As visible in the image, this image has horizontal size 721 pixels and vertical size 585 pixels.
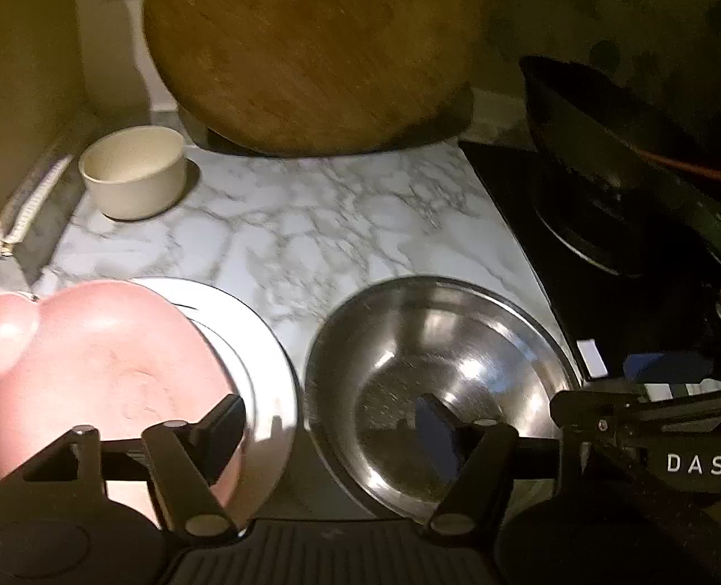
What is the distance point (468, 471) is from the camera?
0.077 meters

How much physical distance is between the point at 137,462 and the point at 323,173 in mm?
431

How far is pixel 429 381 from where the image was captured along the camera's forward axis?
0.301m

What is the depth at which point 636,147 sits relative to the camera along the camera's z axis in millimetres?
497

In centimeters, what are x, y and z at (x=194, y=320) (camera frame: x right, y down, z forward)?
(-11.7, 2.0, 27.9)

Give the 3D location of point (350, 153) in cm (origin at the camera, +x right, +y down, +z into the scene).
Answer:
(-1.1, -17.4, 50.4)

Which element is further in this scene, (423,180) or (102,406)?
(423,180)

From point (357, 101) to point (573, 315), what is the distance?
0.328 metres

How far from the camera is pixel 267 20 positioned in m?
0.338

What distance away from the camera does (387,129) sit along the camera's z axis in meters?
0.489

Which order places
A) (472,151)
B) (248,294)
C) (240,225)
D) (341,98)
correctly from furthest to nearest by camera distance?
1. (472,151)
2. (341,98)
3. (240,225)
4. (248,294)

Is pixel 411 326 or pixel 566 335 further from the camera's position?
pixel 566 335

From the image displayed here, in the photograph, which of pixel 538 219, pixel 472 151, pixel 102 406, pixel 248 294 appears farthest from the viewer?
pixel 472 151

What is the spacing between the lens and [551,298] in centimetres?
39.0

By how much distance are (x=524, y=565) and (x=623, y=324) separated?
1.389ft

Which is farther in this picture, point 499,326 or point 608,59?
point 608,59

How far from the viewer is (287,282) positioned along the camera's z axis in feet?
1.152

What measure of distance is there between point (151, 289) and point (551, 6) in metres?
0.702

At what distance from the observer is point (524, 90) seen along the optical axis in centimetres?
63.3

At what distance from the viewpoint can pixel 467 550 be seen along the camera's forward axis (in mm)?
53

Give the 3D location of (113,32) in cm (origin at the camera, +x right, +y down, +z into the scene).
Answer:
(-27.3, -29.9, 34.5)

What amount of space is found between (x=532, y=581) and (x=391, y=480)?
0.220 m

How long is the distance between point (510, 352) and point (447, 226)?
189 millimetres
